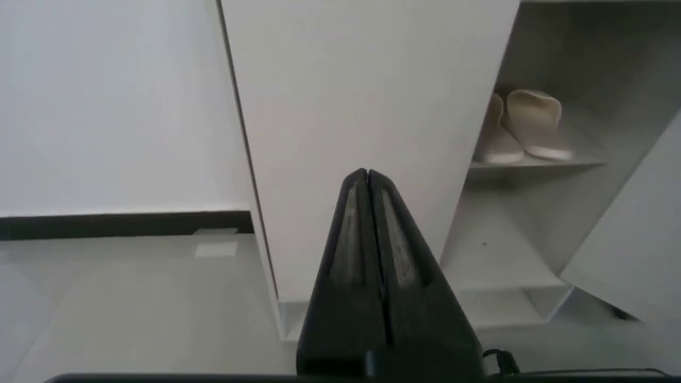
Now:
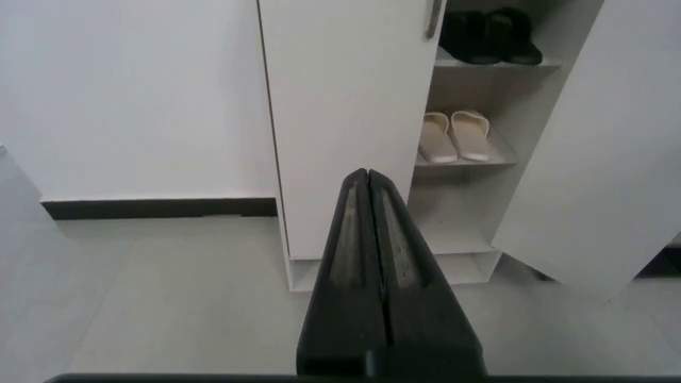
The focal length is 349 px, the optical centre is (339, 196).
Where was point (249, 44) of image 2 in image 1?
out of view
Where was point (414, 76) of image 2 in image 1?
[483, 15]
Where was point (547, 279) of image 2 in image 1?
[627, 317]
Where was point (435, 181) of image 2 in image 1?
[475, 189]
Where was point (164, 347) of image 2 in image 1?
out of view
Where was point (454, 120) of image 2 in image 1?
[511, 104]
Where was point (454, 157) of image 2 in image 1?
[519, 156]
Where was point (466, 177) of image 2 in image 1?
[512, 182]
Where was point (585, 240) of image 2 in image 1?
out of view
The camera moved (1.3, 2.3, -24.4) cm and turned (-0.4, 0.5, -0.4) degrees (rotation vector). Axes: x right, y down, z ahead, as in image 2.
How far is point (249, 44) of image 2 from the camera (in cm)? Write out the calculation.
Same point in image 1: out of view, so can't triangulate
Estimated depth ≈ 76.8 cm
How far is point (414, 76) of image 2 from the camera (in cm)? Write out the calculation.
Same point in image 1: (483, 15)
Lens distortion: small
With the camera's turn undone = (483, 15) rotated by (0.4, -0.5, 0.4) degrees = (481, 14)
Parallax in x = 481 − 414 = 67 px
Pixels from centre = 481 − 339 = 142 px
Depth = (focal length × move right − pixels from centre × move ahead) / parallax = (349 × 1.3 − 142 × (-24.4)) / 67 = (453.7 − (-3464.8)) / 67 = 3918.5 / 67 = 58.5 cm
